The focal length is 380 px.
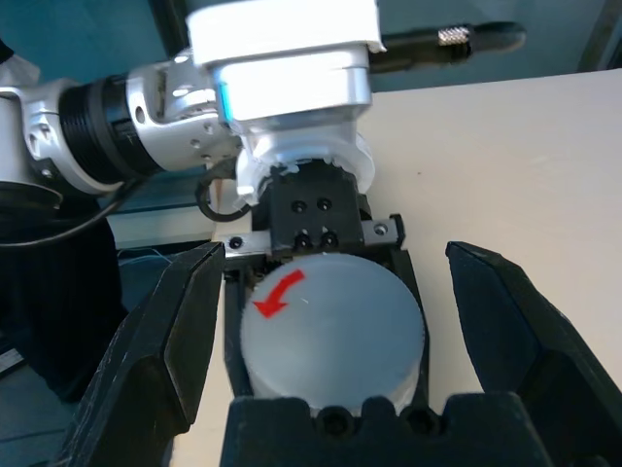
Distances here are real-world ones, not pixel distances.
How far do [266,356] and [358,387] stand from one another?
0.025 m

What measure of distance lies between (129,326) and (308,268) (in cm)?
5.6

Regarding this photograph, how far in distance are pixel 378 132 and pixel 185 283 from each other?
0.472 meters

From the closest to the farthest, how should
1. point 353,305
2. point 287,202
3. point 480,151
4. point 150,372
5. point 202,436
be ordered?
point 150,372 < point 353,305 < point 287,202 < point 202,436 < point 480,151

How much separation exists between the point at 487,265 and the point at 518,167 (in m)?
0.396

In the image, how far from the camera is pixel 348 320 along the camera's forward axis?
0.107 meters

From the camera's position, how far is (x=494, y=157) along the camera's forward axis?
0.453 meters

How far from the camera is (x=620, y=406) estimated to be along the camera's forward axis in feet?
0.211

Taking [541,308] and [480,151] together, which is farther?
[480,151]

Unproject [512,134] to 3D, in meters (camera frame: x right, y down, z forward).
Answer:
(0.265, -0.125, 0.484)

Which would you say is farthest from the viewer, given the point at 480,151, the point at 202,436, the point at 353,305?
the point at 480,151

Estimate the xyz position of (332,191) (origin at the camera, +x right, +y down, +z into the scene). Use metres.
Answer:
(0.012, -0.018, 0.164)

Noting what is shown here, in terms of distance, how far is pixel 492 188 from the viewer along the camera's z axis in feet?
1.353

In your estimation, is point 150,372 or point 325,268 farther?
point 325,268

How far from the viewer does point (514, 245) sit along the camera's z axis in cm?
34.9

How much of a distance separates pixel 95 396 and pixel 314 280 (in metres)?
0.065

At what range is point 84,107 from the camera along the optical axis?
0.201 meters

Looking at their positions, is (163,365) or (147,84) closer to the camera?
(163,365)

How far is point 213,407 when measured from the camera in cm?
27.2

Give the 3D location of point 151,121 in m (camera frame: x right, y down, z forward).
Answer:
(-0.078, -0.057, 0.194)

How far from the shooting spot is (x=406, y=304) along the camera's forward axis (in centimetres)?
10.9

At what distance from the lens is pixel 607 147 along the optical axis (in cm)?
44.2
